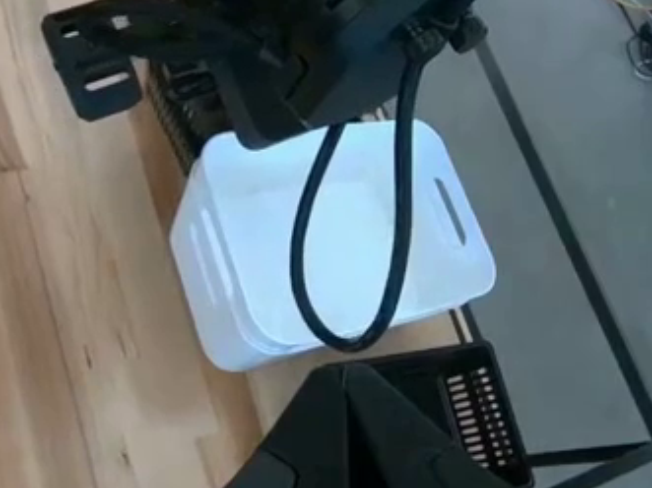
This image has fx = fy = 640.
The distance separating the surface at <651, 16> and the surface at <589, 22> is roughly 0.40 m.
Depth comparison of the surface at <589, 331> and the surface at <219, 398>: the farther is the surface at <589, 331>.
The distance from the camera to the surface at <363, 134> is 0.49 m.
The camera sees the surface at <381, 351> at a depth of 0.56 m.
